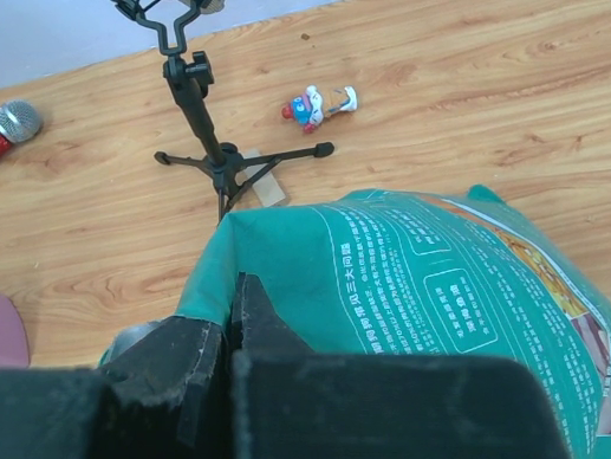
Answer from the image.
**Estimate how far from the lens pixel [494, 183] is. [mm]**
roughly 506 mm

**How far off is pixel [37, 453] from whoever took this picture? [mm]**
roughly 30 mm

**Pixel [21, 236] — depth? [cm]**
roughly 55.3 cm

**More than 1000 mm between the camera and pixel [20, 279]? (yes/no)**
no

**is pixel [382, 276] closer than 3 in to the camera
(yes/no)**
no

